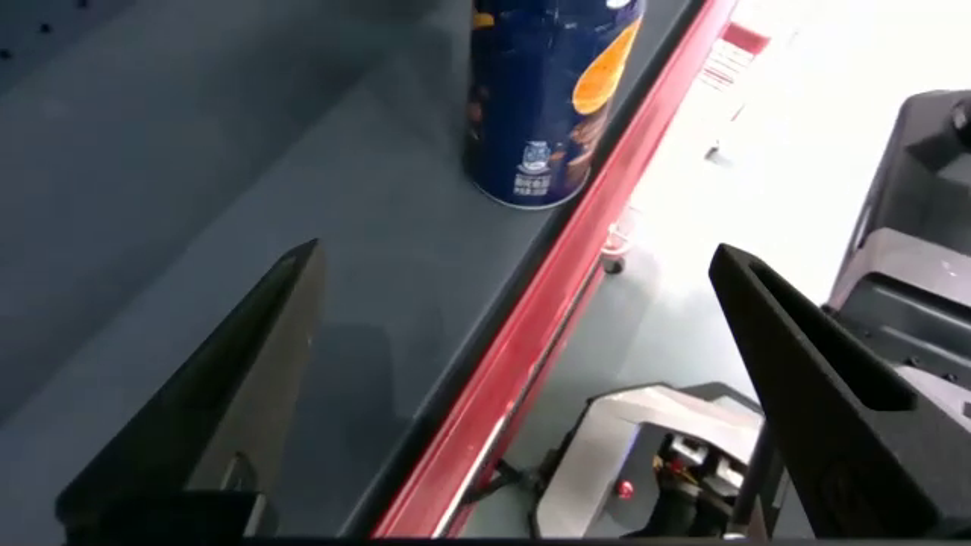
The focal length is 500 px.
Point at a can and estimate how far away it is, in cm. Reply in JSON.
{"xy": [551, 44], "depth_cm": 17.4}
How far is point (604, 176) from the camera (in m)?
0.268
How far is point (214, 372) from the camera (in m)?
0.082
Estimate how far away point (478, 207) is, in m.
0.250
